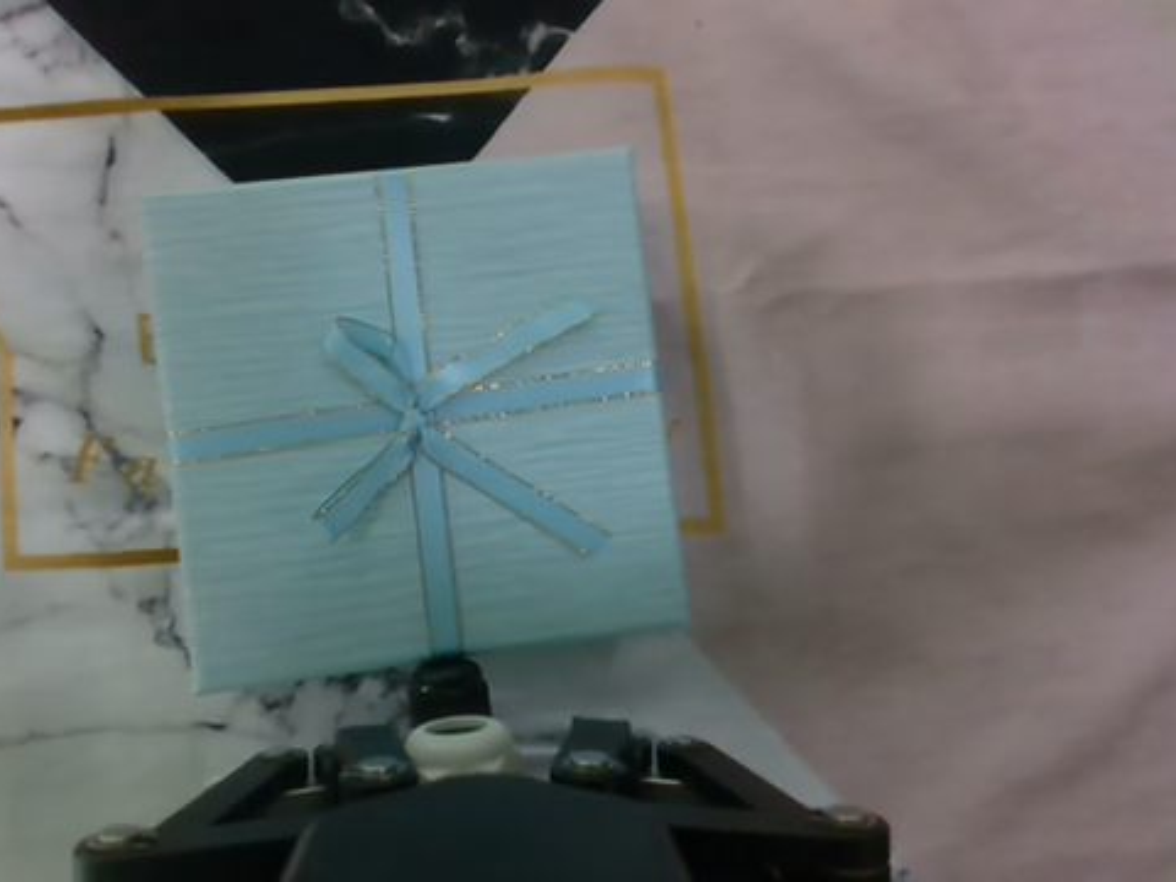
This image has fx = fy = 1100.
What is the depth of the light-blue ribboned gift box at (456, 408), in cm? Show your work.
True size: about 14.9 cm
Opposite edges: (169, 445), (655, 384)
Apparent size = sqrt((655 - 169)^2 + (445 - 384)^2) = 490 px
Depth = focal length * true size / apparent size = 1100 * 14.9 / 490 = 33.4 cm
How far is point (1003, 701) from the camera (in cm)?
42.2
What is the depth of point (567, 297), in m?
0.341
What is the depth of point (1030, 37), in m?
0.430
